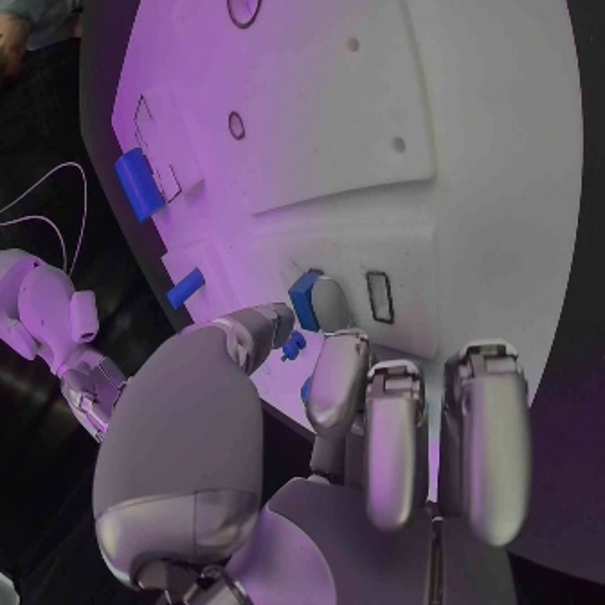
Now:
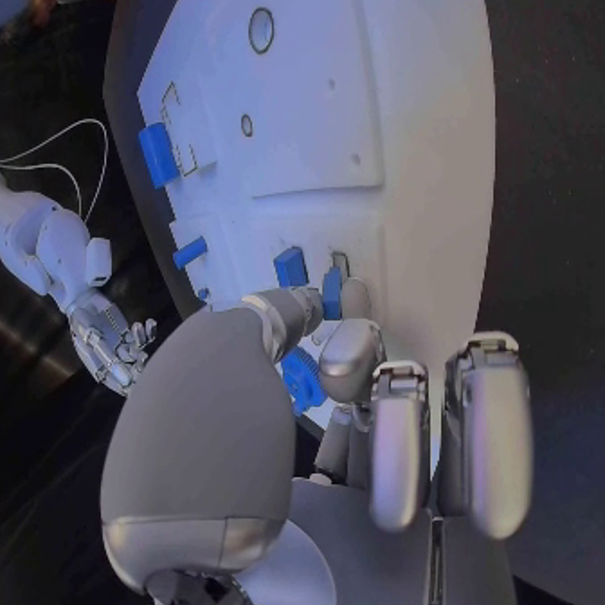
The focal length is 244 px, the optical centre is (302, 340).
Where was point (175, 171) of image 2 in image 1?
[160, 200]
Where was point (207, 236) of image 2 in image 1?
[203, 267]
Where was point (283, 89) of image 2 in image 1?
[282, 66]
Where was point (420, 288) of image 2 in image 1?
[484, 306]
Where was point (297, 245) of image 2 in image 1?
[317, 267]
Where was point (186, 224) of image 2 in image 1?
[178, 256]
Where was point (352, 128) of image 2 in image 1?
[388, 102]
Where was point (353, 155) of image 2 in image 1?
[393, 139]
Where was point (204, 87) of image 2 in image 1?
[180, 93]
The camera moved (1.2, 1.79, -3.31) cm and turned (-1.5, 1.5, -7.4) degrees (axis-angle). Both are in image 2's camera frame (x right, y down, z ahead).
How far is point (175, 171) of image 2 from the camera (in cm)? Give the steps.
In image 1: (160, 200)
Lens distortion: too large to triangulate
Depth by eye ≈ 23.7 cm
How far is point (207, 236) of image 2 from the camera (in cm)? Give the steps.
In image 1: (203, 267)
Lens distortion: too large to triangulate
Depth by eye ≈ 24.8 cm
